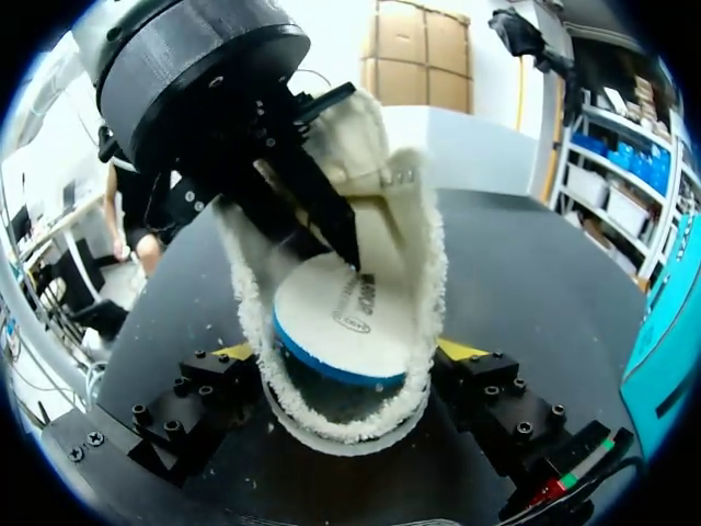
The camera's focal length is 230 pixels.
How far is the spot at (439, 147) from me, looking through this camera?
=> It's 328 millimeters away.
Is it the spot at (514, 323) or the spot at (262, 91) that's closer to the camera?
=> The closer one is the spot at (262, 91).
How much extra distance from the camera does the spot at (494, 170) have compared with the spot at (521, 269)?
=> 176 millimeters farther.
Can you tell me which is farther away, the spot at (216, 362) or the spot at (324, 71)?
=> I'd go with the spot at (324, 71).
